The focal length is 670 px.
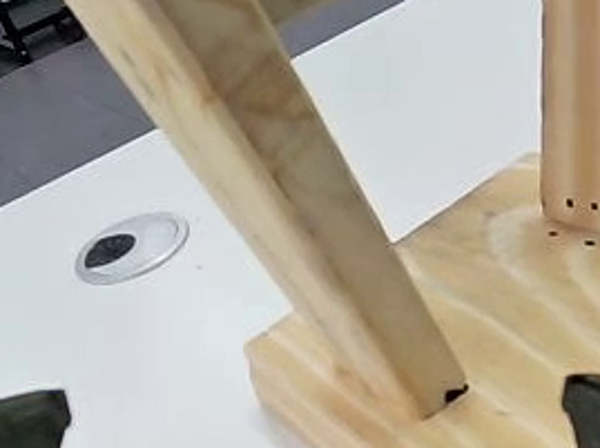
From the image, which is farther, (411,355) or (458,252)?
(458,252)

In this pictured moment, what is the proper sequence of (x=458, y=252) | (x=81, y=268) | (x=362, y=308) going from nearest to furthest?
(x=362, y=308) < (x=458, y=252) < (x=81, y=268)

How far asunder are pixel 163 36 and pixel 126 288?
22.0 centimetres

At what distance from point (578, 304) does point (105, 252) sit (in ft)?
0.777

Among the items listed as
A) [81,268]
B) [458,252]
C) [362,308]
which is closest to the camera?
[362,308]

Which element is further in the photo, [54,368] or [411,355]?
[54,368]

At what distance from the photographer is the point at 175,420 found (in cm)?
23.9

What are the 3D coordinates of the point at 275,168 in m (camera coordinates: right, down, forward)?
(-0.005, -0.011, 0.139)

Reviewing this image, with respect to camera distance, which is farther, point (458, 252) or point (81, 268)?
point (81, 268)

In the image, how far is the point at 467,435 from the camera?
173mm

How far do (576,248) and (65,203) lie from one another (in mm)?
292

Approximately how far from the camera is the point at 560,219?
0.240m

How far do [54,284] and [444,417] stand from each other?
23.4cm

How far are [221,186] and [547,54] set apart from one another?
119mm

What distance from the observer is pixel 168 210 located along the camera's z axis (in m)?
0.380

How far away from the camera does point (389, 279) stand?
0.160 metres

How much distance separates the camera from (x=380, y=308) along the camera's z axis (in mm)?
161

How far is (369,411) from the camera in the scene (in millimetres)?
188

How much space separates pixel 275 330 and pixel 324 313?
64 millimetres

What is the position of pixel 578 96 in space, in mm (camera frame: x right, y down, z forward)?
(82, -35, 217)

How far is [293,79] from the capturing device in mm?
138

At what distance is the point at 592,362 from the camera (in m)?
0.186

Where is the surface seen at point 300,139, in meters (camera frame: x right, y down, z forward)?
(0.000, -0.016, 0.141)
